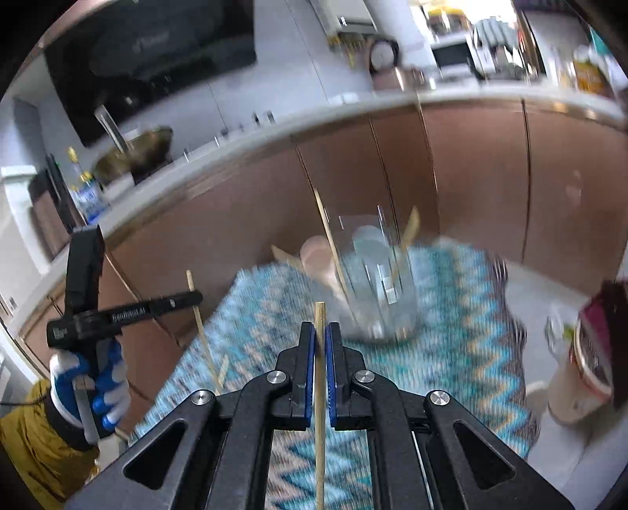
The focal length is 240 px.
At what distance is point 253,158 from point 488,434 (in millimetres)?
638

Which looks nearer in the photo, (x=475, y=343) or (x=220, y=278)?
(x=475, y=343)

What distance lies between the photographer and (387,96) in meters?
0.677

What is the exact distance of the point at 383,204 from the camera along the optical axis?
32.76 inches

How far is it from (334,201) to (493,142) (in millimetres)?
628

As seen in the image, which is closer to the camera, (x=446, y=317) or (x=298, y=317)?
(x=446, y=317)

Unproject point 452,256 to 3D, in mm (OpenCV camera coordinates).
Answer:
(254, -21, 415)

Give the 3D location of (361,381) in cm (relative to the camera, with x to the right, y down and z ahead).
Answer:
(1.4, 3.9, 7.5)

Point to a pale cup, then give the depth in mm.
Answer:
(318, 255), 332 mm

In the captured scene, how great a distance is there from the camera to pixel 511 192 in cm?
65.2

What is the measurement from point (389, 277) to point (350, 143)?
572 millimetres

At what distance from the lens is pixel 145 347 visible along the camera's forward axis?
0.534 m

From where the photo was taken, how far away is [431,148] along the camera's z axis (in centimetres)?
85.7

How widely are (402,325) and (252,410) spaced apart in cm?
28.2

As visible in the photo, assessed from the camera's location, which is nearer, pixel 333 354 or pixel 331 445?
pixel 333 354

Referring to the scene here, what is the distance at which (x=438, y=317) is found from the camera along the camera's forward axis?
325mm

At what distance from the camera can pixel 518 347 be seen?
0.227 meters

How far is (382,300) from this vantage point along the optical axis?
0.919ft
